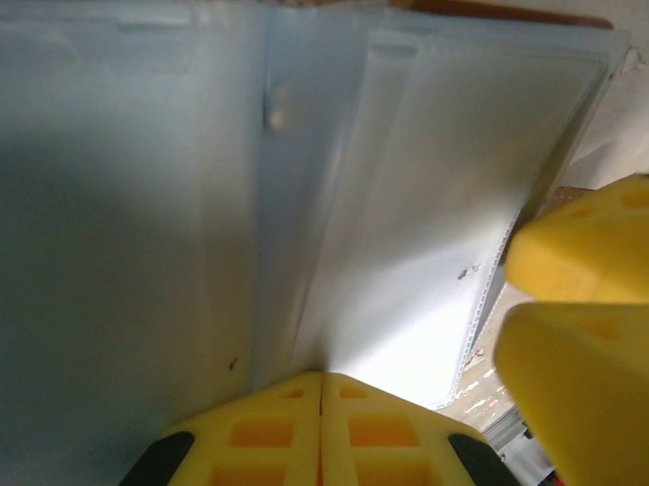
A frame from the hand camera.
Operator: Can you see whether point column 538, row 388 or point column 453, row 319 is farther from the camera?
Robot: Point column 453, row 319 is more distant.
Operator: From the camera, how far is point column 359, row 467?
Robot: Looks like 2.3 inches.
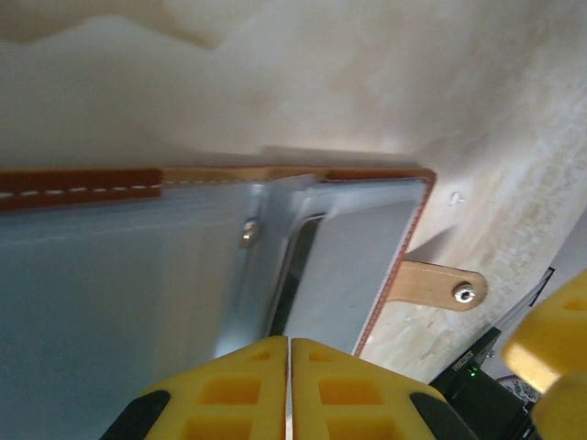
Operator: Can you see whether point column 155, row 254 or point column 459, row 131 is farther from the camera?
Robot: Point column 459, row 131 is more distant.
Operator: From the camera, how far is point column 70, row 355?
Robot: Looks like 2.6 inches.
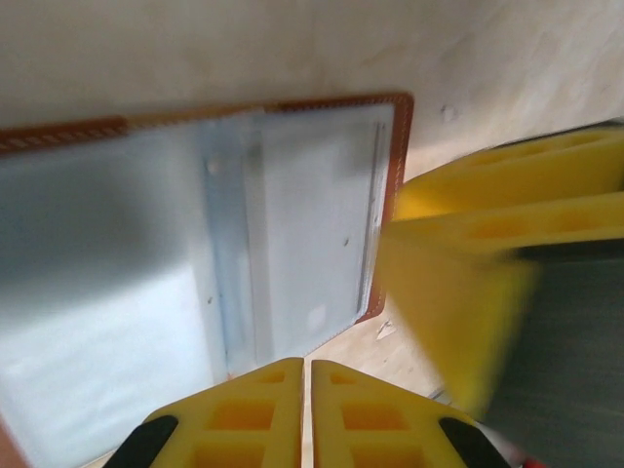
Operator: Can you see whether point column 177, row 394 or point column 373, row 235 is farther from the camera?
Robot: Point column 373, row 235 is more distant.
Operator: From the camera, how far is point column 208, row 80?
Robot: Looks like 4.0 inches.
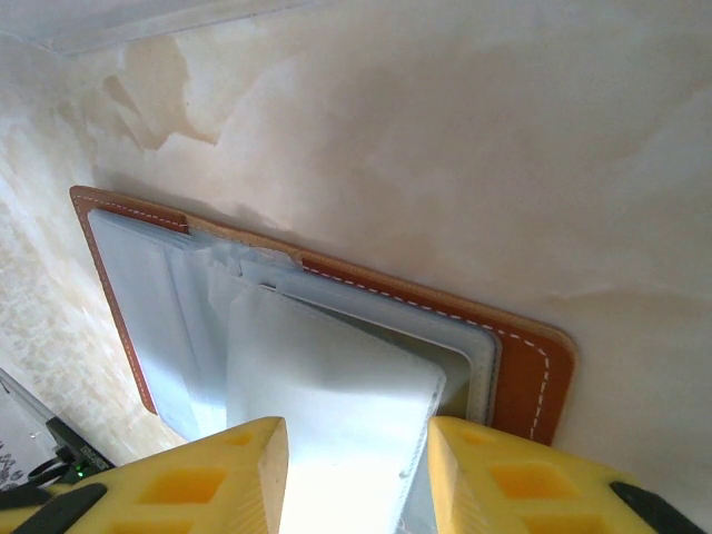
Operator: Can you see whether point column 60, row 401 or point column 66, row 181 is farther from the camera?
Robot: Point column 60, row 401 is more distant.
Operator: From the camera, how far is point column 442, row 114?
Robot: Looks like 2.7 inches.
